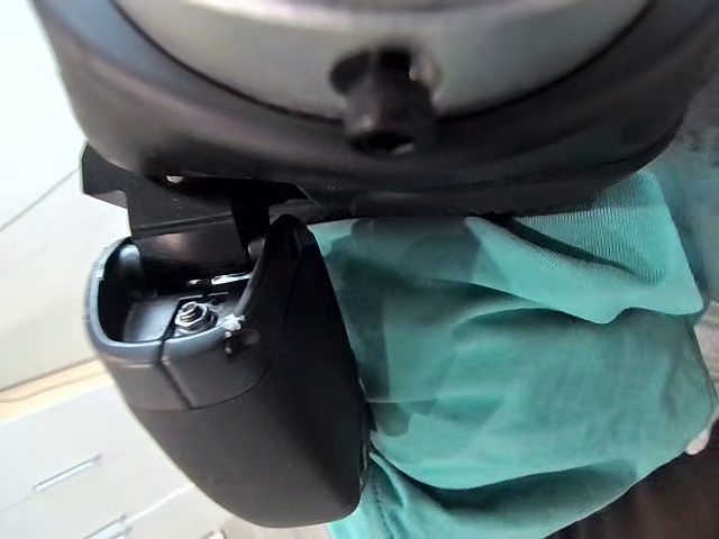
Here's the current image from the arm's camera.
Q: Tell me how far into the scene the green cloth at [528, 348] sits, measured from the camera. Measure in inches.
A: 3.7 inches
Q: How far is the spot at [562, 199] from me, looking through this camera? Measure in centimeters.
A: 7.4 centimeters
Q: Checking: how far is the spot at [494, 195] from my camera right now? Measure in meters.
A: 0.073 meters
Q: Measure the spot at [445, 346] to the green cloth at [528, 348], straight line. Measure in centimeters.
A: 2.3 centimeters
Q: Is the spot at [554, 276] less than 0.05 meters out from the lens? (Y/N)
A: N
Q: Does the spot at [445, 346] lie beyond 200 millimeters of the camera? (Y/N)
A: N
